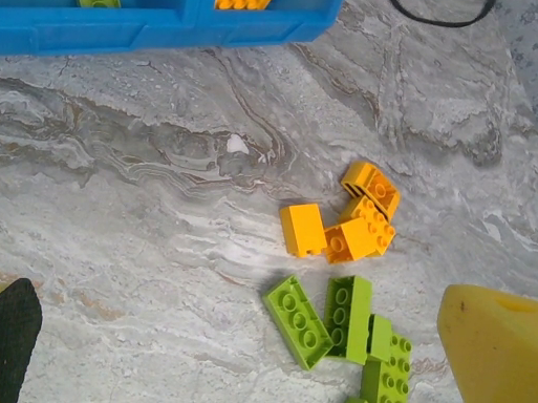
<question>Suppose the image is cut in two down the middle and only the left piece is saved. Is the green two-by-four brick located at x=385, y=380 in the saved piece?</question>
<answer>No.</answer>
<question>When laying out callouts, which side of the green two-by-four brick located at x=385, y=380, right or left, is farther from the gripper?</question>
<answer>Right.</answer>
